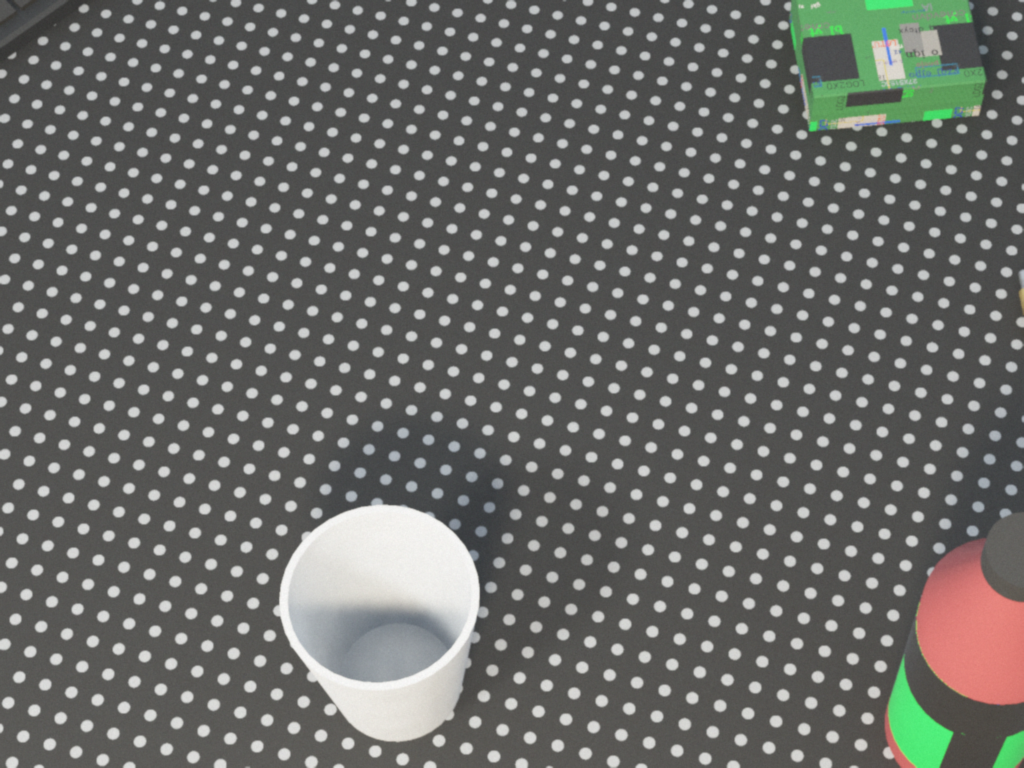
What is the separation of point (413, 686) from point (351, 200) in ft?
0.997

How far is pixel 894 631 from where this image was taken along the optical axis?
1011mm

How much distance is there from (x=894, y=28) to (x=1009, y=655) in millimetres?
391

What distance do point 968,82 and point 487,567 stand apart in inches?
13.20

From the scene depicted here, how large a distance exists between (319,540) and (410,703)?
0.250 ft

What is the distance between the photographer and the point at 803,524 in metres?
1.037

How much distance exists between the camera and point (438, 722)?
99.2 centimetres

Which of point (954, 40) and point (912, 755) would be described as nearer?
point (912, 755)

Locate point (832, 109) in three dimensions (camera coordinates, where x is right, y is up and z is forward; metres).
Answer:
(0.156, 0.134, 1.121)

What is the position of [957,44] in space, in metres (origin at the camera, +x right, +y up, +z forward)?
(0.218, 0.166, 1.123)

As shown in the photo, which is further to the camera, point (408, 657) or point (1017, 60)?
point (1017, 60)

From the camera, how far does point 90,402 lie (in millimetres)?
1079

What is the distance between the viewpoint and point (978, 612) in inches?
33.32

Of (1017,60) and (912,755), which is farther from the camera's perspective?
(1017,60)

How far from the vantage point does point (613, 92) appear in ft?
3.780

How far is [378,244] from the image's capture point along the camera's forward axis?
1115mm

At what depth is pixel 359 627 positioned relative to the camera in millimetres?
1008
